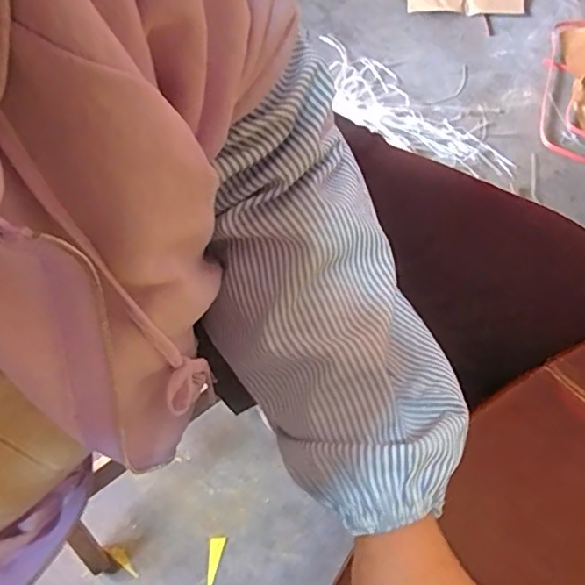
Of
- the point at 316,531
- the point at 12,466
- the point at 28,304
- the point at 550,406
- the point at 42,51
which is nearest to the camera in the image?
the point at 42,51

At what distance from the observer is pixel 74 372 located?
0.768 ft

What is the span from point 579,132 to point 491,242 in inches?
36.25

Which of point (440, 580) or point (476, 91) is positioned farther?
point (476, 91)

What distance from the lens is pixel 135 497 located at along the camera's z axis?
2.846ft

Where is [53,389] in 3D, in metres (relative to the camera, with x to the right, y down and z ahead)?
(-0.093, 0.038, 0.235)

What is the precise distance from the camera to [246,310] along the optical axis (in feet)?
1.052

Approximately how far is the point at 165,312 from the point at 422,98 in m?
1.089

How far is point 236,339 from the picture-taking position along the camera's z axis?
338 mm

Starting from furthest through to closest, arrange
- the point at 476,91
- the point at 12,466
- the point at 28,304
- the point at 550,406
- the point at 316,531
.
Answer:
the point at 476,91
the point at 316,531
the point at 550,406
the point at 12,466
the point at 28,304

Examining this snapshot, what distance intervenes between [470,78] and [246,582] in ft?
3.518

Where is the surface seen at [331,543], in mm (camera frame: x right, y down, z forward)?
(57, 360, 830)

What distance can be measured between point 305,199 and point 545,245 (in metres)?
0.218

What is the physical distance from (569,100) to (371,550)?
117.8 cm

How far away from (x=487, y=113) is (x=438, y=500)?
41.48 inches

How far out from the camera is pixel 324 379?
0.302m

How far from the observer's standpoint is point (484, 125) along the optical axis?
116.2 cm

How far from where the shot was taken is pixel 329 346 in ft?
1.000

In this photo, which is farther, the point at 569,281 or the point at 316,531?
the point at 316,531

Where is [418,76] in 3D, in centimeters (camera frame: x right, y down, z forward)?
(27.4, -46.6, 123.3)

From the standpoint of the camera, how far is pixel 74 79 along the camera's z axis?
0.172m

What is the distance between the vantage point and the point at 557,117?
1172mm
